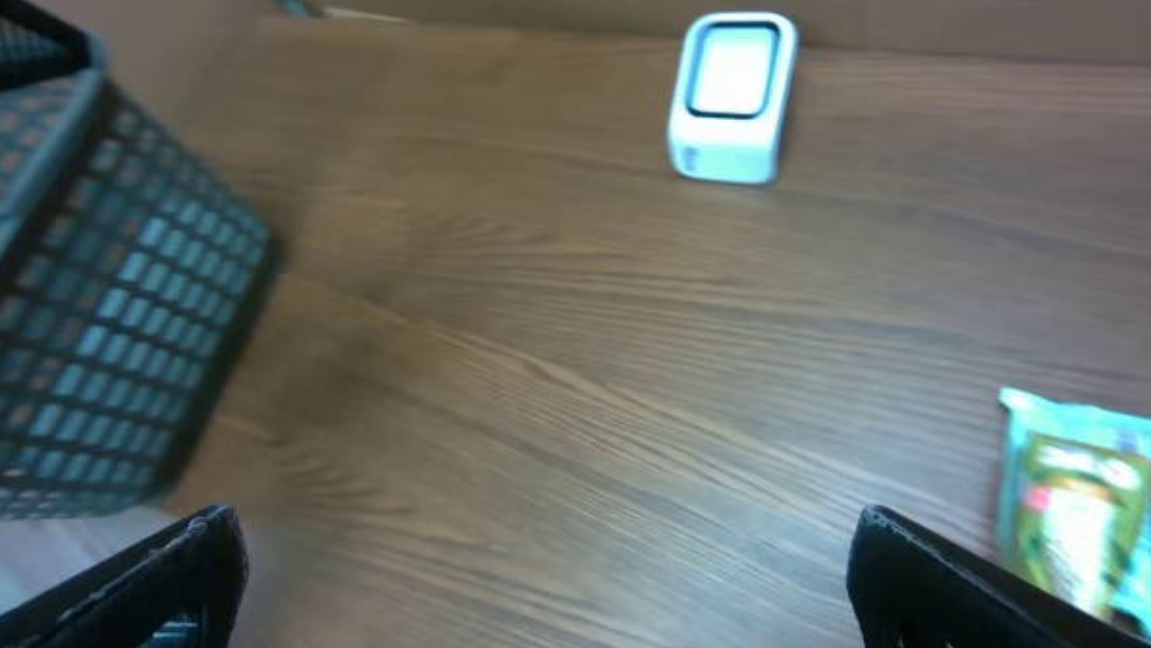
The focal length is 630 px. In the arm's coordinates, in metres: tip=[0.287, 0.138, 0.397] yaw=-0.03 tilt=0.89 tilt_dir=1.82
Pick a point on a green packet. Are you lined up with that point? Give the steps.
Green packet: pixel (1082, 450)
Where the gripper would land, going straight down: (725, 575)
Error right in the image ≈ 0.208 m
Error up in the image ≈ 0.063 m
Image right, in the arm's axes = (cos(yaw), sin(yaw)) = (cos(-0.03), sin(-0.03)) = (1.000, -0.030)
Image up, in the arm's axes = (-sin(yaw), cos(yaw)) = (0.030, 1.000)
Move = error right × image right + error up × image up = 0.208 × (1.000, -0.030) + 0.063 × (0.030, 1.000) = (0.210, 0.057) m
New position = tip + move = (0.287, 0.138) + (0.210, 0.057) = (0.497, 0.195) m
Distance to move = √(0.210² + 0.057²) = 0.218 m
Lined up (within 0.02 m)? 0.218 ≥ 0.02, so no
